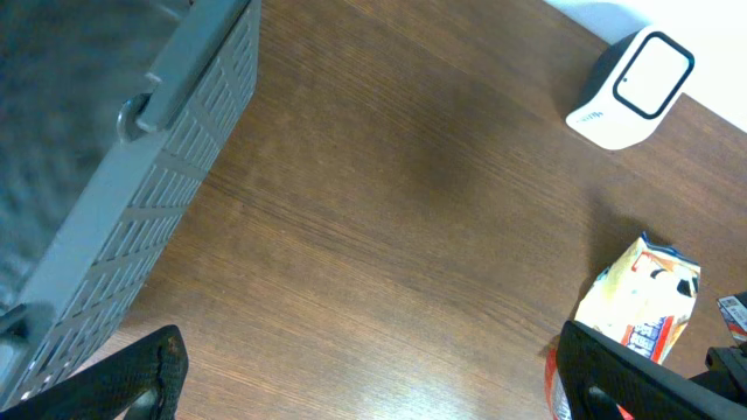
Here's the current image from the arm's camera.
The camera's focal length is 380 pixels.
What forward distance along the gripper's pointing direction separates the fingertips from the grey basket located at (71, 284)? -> 4.9 centimeters
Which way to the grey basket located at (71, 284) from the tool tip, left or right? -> Left
